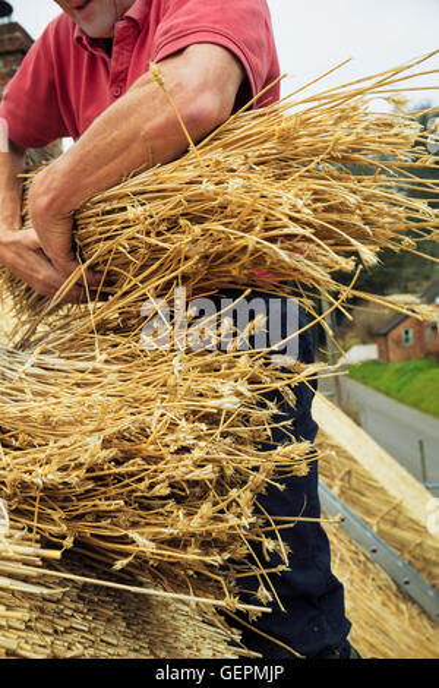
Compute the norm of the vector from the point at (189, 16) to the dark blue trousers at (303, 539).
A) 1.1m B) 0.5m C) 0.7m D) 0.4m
A) 1.1m
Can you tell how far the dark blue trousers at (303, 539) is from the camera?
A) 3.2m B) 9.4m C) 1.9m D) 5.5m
C) 1.9m
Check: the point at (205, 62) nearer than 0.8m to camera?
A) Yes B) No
B) No
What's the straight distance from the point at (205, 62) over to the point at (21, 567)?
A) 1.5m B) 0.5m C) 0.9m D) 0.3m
C) 0.9m
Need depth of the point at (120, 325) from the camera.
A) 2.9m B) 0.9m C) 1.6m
C) 1.6m
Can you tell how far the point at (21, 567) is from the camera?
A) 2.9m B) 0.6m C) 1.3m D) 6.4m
C) 1.3m
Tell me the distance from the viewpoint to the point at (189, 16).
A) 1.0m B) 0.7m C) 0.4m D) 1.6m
D) 1.6m
